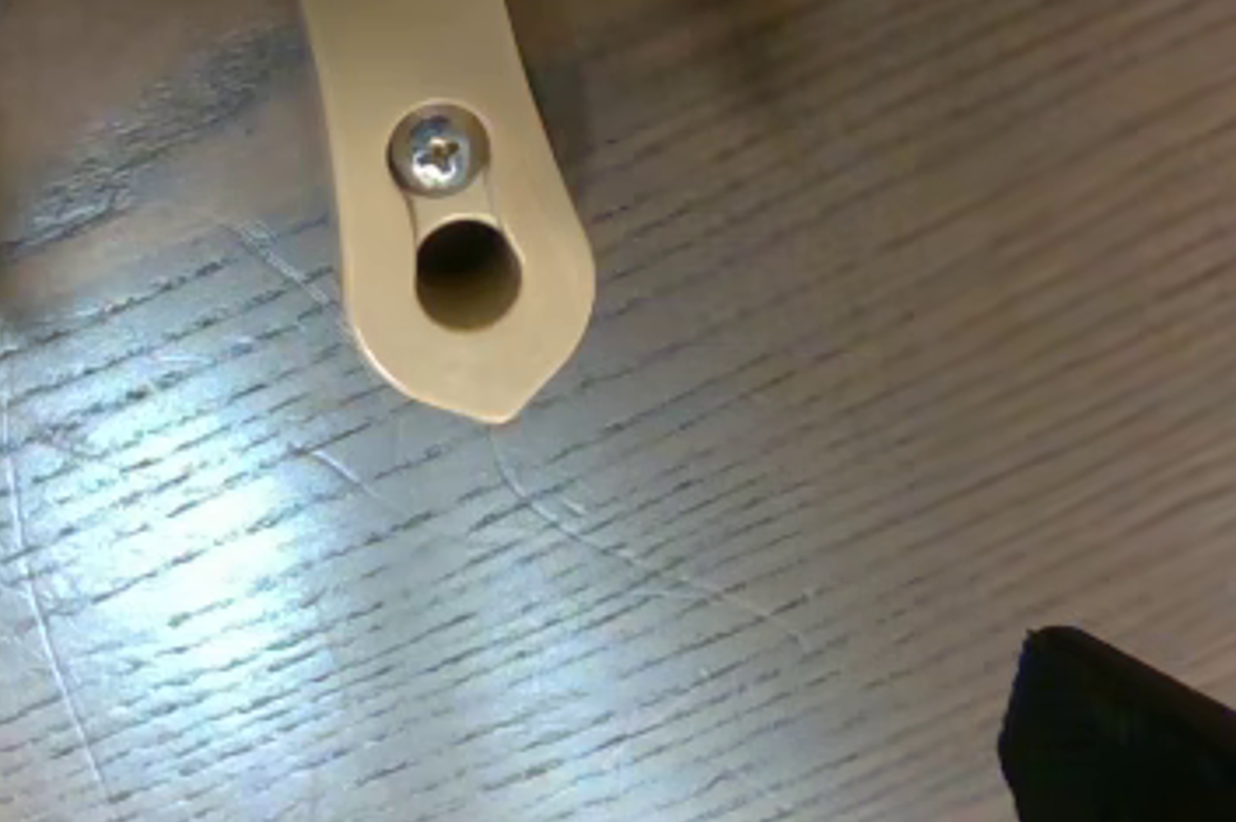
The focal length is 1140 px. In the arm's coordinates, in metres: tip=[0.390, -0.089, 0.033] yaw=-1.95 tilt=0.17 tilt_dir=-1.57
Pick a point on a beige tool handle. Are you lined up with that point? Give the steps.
Beige tool handle: at (470, 278)
Spot straight below the gripper: (397, 467)
Error right in the picture ≈ 0.006 m
Error up in the picture ≈ 0.028 m
Picture right, in the arm's axes = (cos(yaw), sin(yaw)) = (cos(-1.95), sin(-1.95)) = (-0.370, -0.929)
Picture up, in the arm's axes = (-sin(yaw), cos(yaw)) = (0.929, -0.370)
Move = error right · picture right + error up · picture up = 0.006 · (-0.370, -0.929) + 0.028 · (0.929, -0.370) = (0.024, -0.016) m
Target = tip + move = (0.390, -0.089) + (0.024, -0.016) = (0.414, -0.105) m
Length of the move = √(0.024² + (-0.016)²) = 0.029 m
Lined up (within 0.02 m)? 0.029 ≥ 0.02, so no
